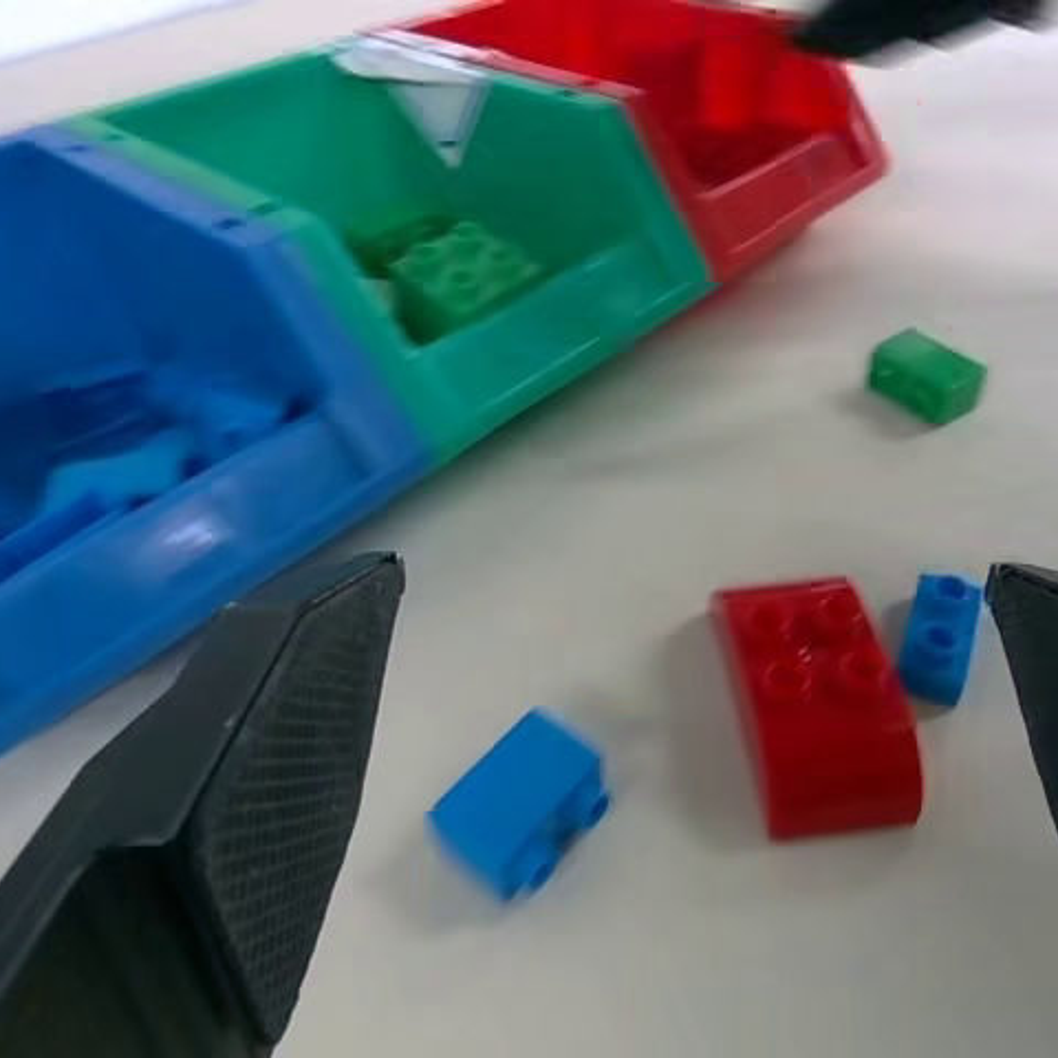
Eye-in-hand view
Query: Length of the red block (longest side)?
Result: 6 cm
Query: Could a parallel gripper set to 2 cm close around the red block?
Result: no
Query: What's the range from the camera to the red block?
Result: 18 cm
